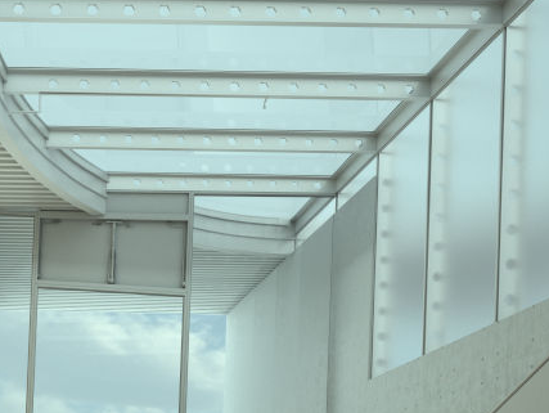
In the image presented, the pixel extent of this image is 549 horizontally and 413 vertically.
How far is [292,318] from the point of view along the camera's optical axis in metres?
14.7

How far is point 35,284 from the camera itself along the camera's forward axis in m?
14.0

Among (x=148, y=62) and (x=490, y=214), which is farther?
(x=148, y=62)

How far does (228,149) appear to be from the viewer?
13.3 m

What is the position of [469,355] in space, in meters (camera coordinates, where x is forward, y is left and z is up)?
(10.08, -1.75, -1.33)

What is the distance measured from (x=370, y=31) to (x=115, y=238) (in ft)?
16.2

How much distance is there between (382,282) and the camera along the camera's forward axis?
42.4 feet

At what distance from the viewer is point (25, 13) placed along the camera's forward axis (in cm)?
958

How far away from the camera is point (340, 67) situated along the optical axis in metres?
11.7

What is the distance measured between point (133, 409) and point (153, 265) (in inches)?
75.4

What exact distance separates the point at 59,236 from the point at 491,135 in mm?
6157

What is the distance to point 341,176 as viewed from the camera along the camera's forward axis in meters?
15.1

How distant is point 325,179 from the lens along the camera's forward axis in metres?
15.3

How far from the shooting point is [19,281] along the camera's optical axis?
1404 cm

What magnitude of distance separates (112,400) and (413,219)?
447cm

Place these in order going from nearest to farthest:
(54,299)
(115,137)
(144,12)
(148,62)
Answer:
(144,12), (148,62), (115,137), (54,299)

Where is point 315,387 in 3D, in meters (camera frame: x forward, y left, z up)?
(14.50, -0.57, -2.34)

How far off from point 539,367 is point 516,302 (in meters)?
4.21

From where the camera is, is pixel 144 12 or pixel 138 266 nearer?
pixel 144 12

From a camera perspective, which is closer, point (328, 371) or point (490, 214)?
point (490, 214)

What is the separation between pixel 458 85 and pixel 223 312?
459 cm

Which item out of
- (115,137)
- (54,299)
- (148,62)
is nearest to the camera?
(148,62)

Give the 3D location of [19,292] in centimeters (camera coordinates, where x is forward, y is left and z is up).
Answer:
(1400, 324, -104)
